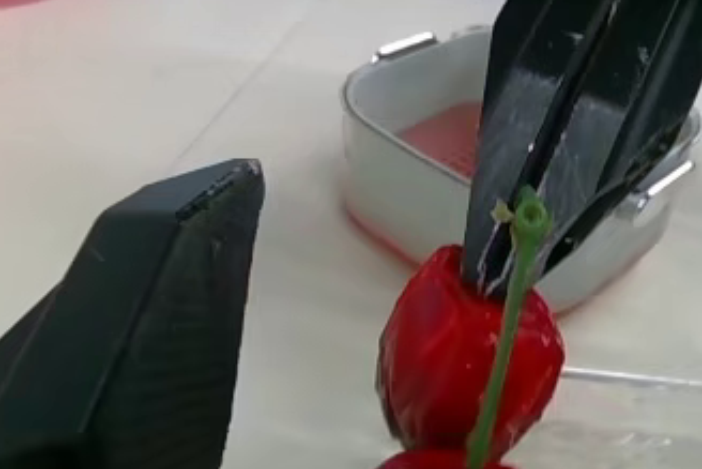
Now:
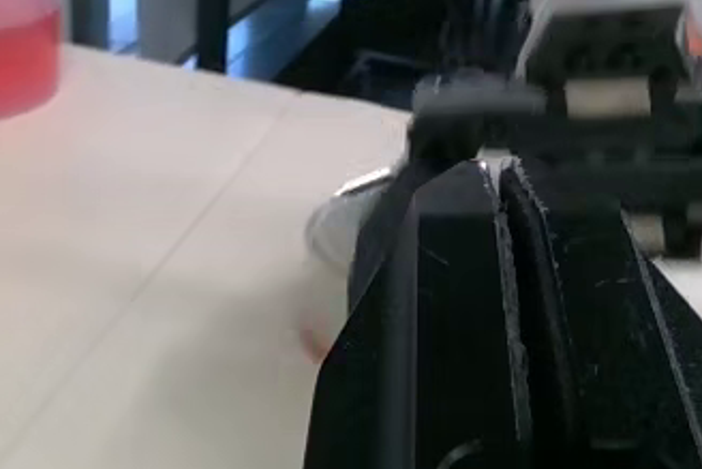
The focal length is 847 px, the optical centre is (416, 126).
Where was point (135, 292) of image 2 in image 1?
[169, 166]
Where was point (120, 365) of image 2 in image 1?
hidden
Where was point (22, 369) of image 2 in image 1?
[52, 240]
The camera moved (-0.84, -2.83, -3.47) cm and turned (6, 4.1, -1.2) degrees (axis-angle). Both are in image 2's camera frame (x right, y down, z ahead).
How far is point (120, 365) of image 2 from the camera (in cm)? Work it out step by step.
In image 1: hidden, so can't triangulate
Depth ≈ 41.9 cm
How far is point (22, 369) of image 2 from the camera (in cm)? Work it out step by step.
In image 1: (52, 240)
Lens distortion: small
Without the rotation = (52, 240) rotated by (-6, -4.1, 1.2) degrees = (-34, 329)
Disparity in x = -34 − 22 = -56 px
Pixels from centre = -34 − 416 = -450 px
Depth = (focal length × move right − pixels from centre × move ahead) ÷ disparity = (847 × (-0.84) − (-450) × (-3.47)) ÷ (-56) = (-711.48 − 1561.5) ÷ (-56) = -2272.98 ÷ (-56) = 40.6 cm
